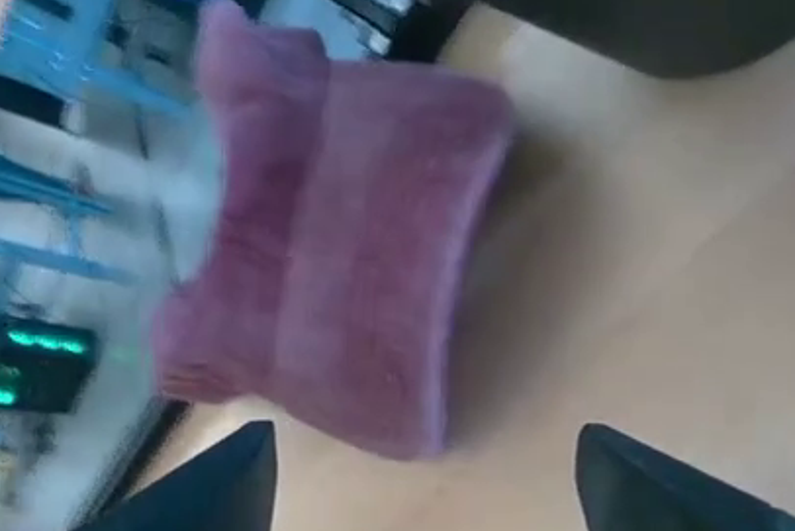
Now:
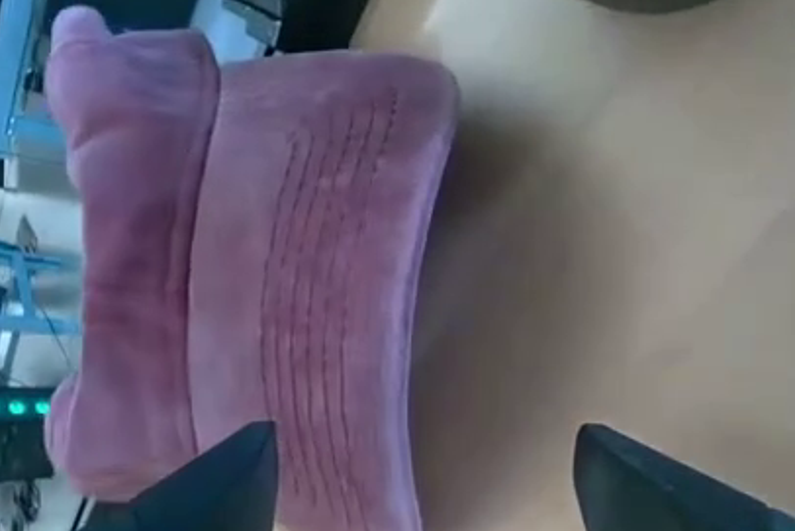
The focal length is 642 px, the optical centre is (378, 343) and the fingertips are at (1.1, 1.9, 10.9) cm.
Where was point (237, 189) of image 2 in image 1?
[345, 159]
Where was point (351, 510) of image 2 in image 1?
[390, 398]
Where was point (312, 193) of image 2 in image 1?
[402, 170]
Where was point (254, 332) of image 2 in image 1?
[345, 262]
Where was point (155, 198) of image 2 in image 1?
[280, 158]
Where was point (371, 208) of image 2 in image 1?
[445, 186]
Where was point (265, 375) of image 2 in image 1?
[349, 295]
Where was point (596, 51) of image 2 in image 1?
[623, 99]
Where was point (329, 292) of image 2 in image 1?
[406, 239]
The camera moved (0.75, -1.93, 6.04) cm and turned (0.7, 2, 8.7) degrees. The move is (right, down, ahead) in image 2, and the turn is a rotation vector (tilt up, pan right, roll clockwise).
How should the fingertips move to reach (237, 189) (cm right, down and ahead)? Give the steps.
Same point in image 1: (345, 159)
Lens distortion: small
Without the rotation = (345, 159) rotated by (-0.7, -2, -8.7) degrees = (296, 176)
Disparity in x = 296 - 237 = 59 px
Pixels from centre = 296 - 378 = -82 px
Depth = (focal length × move right - pixels from centre × move ahead) / disparity = (642 × 0.75 - (-82) × 6.04) / 59 = (481.5 - (-495.28)) / 59 = 976.78 / 59 = 16.6 cm
Right of the camera = (x - centre x) × depth / focal length = (237 - 378) × 16.6 / 642 = -3.6 cm
Down from the camera = (y - centre y) × depth / focal length = (189 - 343) × 16.6 / 642 = -4.0 cm
Offset = (right, down, depth) - fingertips = (-3.6, -4.0, 16.6) - (1.1, 1.9, 10.9) = (-4.7, -5.9, 5.7) cm
Between the fingers? no
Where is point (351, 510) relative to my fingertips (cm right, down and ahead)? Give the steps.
Same point in image 1: (390, 398)
Lens distortion: small
Without the rotation = (390, 398) rotated by (-0.7, -2, -8.7) degrees = (376, 405)
Disparity in y = 405 - 510 = -105 px
Pixels from centre = 405 - 343 = 62 px
Depth = (focal length × move down - pixels from centre × move ahead) / disparity = (642 × (-1.93) - 62 × 6.04) / (-105) = (-1239.06 - 374.48) / (-105) = -1613.54 / (-105) = 15.4 cm
Right of the camera = (x - centre x) × depth / focal length = (351 - 378) × 15.4 / 642 = -0.6 cm
Down from the camera = (y - centre y) × depth / focal length = (510 - 343) × 15.4 / 642 = 4.0 cm
Offset = (right, down, depth) - fingertips = (-0.6, 4.0, 15.4) - (1.1, 1.9, 10.9) = (-1.7, 2.1, 4.5) cm
Between the fingers? no
